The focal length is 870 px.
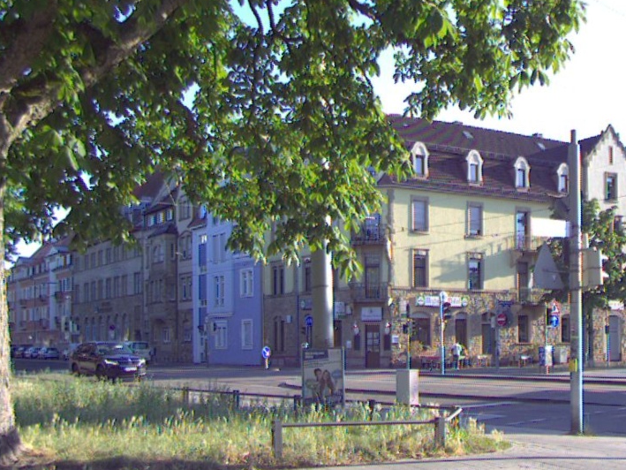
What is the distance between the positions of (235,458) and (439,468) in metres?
2.01

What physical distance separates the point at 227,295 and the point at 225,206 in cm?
5835

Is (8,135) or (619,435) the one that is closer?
(8,135)

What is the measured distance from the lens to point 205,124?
1260cm

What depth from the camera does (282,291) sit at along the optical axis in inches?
2485

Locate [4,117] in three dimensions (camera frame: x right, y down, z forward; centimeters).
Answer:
(-279, -101, 827)

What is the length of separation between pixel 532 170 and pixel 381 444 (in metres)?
56.6

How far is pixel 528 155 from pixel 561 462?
189 ft

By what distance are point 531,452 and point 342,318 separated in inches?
1861

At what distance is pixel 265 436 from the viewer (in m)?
9.28

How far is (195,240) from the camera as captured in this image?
76822 millimetres

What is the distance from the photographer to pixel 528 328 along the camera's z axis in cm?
6087

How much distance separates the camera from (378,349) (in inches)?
2168

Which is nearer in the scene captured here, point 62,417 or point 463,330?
point 62,417

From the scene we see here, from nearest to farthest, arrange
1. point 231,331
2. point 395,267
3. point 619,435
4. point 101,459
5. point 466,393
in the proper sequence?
point 101,459 < point 619,435 < point 466,393 < point 395,267 < point 231,331

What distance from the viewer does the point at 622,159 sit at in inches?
2629

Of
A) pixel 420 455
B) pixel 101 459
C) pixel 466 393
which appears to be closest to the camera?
pixel 101 459

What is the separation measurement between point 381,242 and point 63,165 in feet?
152

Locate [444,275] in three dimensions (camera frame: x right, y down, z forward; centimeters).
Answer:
(882, 257, 5761)

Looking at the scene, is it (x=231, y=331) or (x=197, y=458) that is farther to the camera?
(x=231, y=331)

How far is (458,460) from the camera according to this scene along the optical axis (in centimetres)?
879

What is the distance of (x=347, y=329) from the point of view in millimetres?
55963

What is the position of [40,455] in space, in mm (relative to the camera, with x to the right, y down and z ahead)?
(-2459, 1917, 7889)
